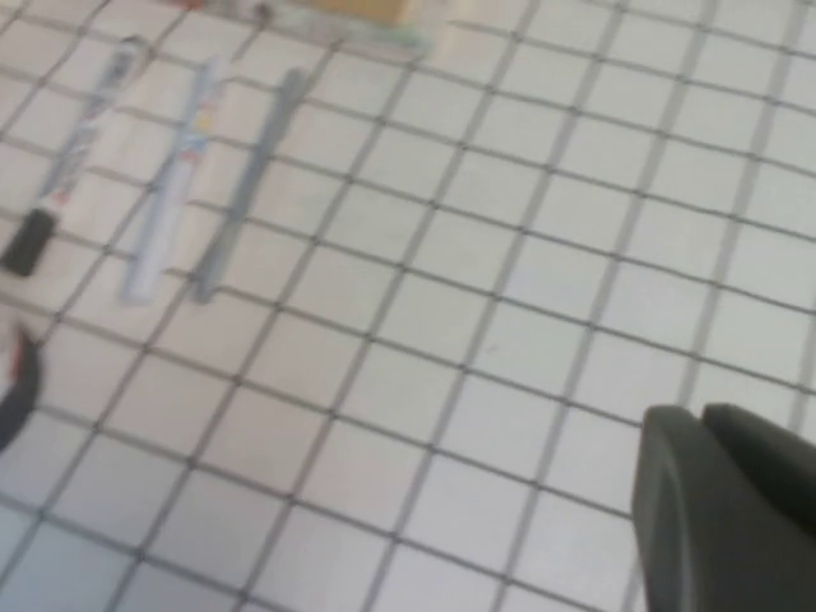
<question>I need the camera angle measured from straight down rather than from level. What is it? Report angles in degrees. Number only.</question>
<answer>29</answer>
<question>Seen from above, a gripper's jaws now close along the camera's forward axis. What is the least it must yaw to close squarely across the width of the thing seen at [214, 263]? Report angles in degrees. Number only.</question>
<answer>75</answer>
